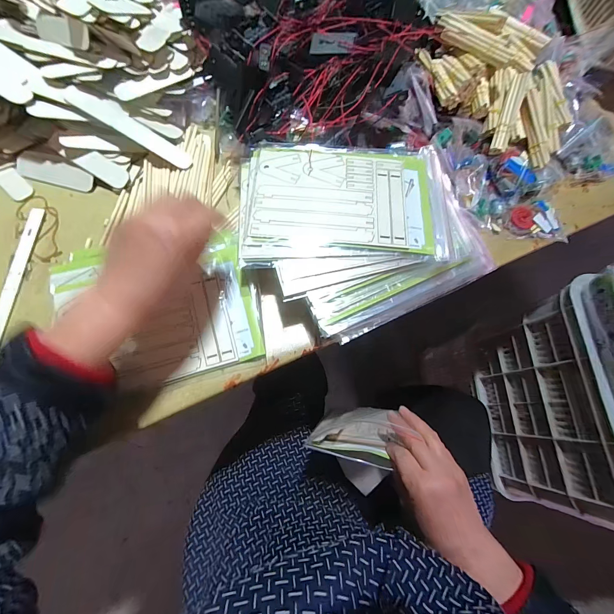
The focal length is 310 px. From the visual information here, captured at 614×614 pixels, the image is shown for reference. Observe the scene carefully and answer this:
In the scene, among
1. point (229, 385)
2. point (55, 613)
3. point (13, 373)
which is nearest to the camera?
point (13, 373)

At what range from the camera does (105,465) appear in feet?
2.838

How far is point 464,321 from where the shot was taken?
4.178 ft

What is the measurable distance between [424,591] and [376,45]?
1.804 ft

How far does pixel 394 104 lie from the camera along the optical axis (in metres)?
0.380

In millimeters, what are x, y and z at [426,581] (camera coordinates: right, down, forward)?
(92, 213, 240)

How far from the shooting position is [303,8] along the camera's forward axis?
418 mm

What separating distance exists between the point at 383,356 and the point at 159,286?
82.8 cm

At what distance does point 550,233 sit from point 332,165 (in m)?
0.315

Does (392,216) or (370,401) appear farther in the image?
(370,401)

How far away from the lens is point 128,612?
806mm

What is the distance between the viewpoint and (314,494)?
45.6 cm

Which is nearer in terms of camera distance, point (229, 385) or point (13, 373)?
point (13, 373)

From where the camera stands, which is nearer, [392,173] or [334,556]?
[334,556]

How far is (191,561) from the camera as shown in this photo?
414 millimetres

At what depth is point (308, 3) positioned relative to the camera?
1.362ft

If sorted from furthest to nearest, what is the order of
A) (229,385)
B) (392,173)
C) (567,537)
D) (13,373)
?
1. (567,537)
2. (392,173)
3. (229,385)
4. (13,373)

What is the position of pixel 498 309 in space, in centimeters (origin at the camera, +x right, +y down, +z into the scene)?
(69.5, 1.1, 112.5)

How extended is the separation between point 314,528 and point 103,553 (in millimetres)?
800

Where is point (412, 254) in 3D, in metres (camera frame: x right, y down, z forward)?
(0.119, -0.059, 0.348)

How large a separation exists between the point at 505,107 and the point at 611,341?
378mm

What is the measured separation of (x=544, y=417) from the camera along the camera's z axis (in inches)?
23.12

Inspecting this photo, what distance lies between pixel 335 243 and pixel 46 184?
39.2cm
